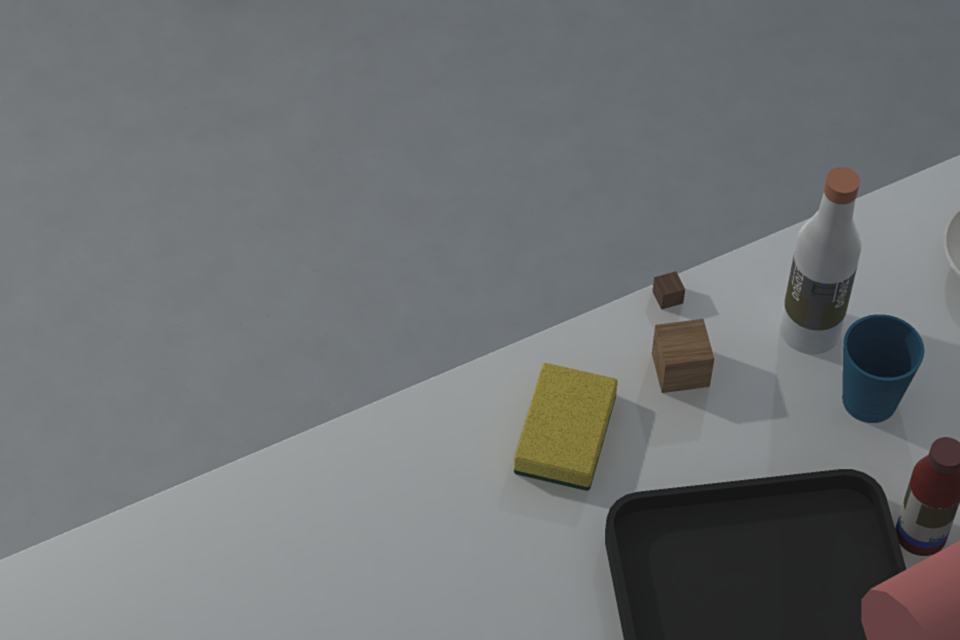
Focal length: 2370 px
What distance is the sponge at pixel 565,426 from the camera at? Answer: It's about 2.21 m away.
How far does the camera sit from the cube at pixel 668,290? Answer: Close to 2.31 m.
How far does the camera sit from the spot at pixel 576,477? Answer: Close to 2.19 m.
what is distance of the bottle at pixel 931,499 to the camera Answer: About 2.09 m.
